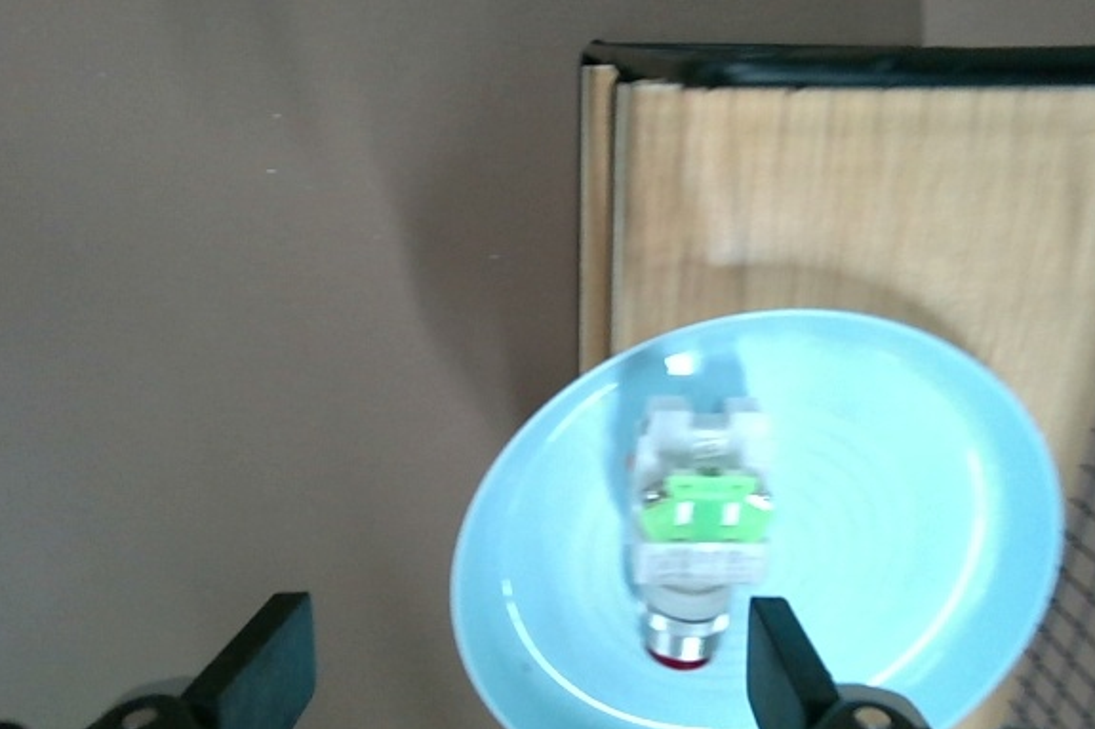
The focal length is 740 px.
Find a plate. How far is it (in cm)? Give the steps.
Position in the image: (897, 524)
Opposite edges: (458, 647), (1047, 452)
Apparent size = √((1047 − 458)² + (647 − 452)²) = 620 px
Physical size ≈ 18.3 cm
Depth = focal length × physical size ÷ apparent size = 740 × 18.3 ÷ 620 = 21.8 cm
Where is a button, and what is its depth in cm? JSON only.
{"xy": [701, 531], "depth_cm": 20.0}
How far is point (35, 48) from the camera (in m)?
0.32
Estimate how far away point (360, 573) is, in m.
0.43
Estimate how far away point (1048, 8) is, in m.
0.33
